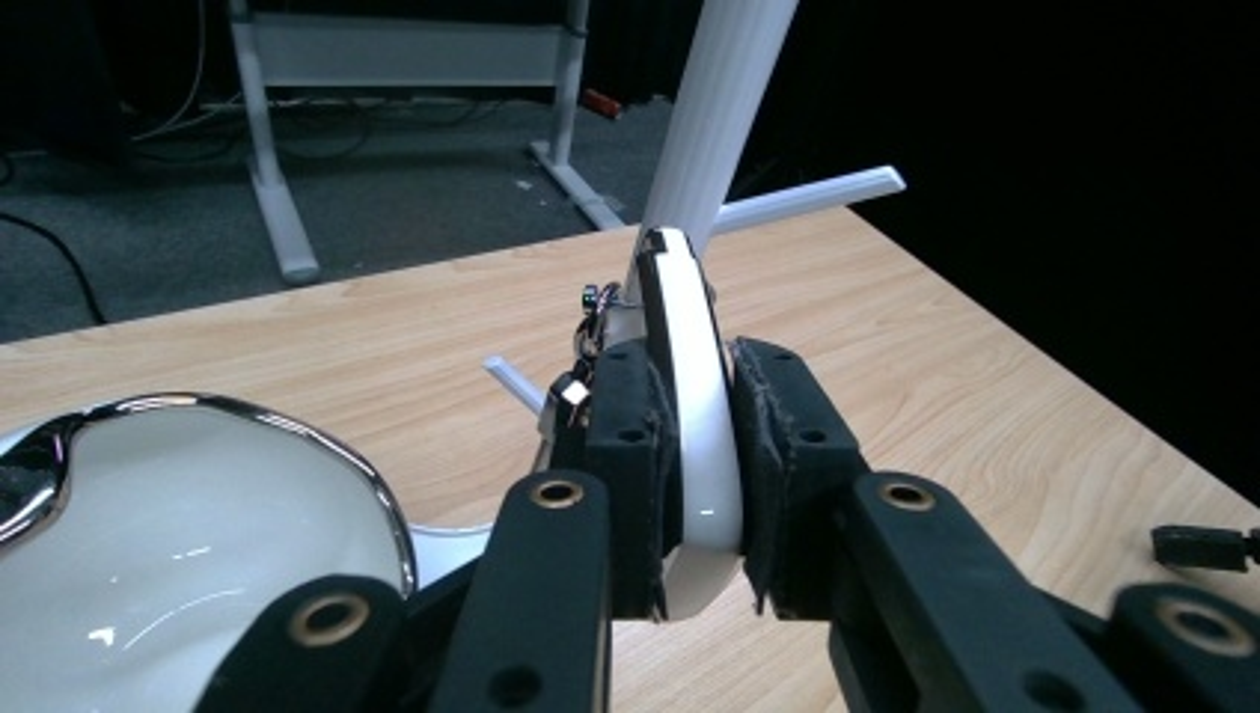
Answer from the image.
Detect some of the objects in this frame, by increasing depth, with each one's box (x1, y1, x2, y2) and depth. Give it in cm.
1. black plastic part: [832, 472, 1138, 710]; 6.4 cm
2. black plastic part: [1102, 585, 1260, 713]; 6.6 cm
3. black plastic part: [428, 469, 609, 713]; 6.6 cm
4. black plastic part: [196, 576, 407, 713]; 6.8 cm
5. black plastic part: [731, 339, 868, 621]; 9.3 cm
6. white metal stand: [639, 0, 903, 258]; 14.5 cm
7. white metal stand: [229, 0, 624, 285]; 139.9 cm

